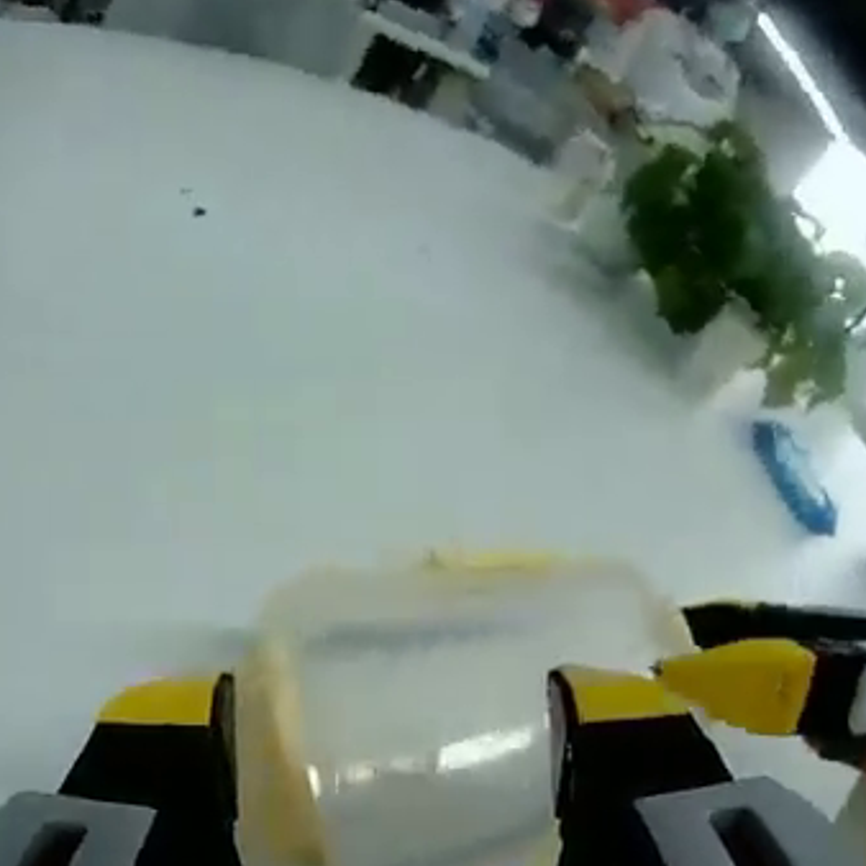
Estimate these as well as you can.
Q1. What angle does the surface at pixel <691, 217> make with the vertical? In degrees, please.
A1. 20

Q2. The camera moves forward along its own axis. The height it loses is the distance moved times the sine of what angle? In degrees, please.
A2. 39

